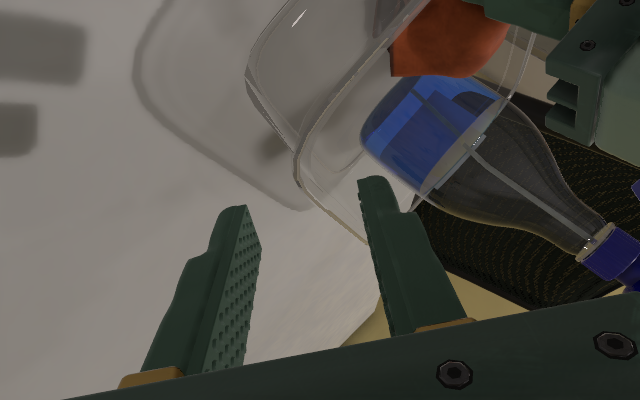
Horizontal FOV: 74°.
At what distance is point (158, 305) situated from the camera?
299mm

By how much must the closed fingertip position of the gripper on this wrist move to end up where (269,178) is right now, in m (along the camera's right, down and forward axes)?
(-0.031, -0.020, 0.144)

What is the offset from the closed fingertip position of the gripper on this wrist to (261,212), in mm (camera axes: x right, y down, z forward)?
(-40, 4, 168)

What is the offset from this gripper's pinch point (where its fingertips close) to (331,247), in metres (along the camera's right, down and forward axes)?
(0.018, 0.051, 0.353)

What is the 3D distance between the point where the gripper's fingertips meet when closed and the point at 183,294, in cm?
5.7

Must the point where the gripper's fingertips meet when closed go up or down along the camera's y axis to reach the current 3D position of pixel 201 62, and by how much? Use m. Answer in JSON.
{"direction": "up", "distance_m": 0.067}

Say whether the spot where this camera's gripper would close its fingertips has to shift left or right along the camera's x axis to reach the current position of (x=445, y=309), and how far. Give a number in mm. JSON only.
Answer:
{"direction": "right", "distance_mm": 29}

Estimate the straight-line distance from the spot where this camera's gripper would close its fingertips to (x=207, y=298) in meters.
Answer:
0.06

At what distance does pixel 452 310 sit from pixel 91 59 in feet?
0.48

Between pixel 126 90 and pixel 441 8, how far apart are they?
0.580 feet

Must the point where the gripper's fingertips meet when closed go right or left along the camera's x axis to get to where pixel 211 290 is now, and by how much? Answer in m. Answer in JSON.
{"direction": "left", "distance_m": 0.023}

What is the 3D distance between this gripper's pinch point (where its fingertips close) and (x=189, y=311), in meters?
0.06

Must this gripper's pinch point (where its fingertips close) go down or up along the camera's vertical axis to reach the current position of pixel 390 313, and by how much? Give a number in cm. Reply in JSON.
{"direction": "down", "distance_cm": 1.9}

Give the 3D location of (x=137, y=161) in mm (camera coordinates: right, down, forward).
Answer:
(-86, -18, 199)

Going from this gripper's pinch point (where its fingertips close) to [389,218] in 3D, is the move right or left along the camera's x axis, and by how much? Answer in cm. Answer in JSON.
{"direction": "right", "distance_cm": 2.4}

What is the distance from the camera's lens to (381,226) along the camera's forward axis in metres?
0.12

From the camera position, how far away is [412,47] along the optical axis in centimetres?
26.7

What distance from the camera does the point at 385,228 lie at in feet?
0.37

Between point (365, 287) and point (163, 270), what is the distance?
0.61 meters

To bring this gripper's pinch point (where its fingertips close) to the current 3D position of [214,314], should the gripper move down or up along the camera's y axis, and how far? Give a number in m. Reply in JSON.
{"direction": "down", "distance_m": 0.021}
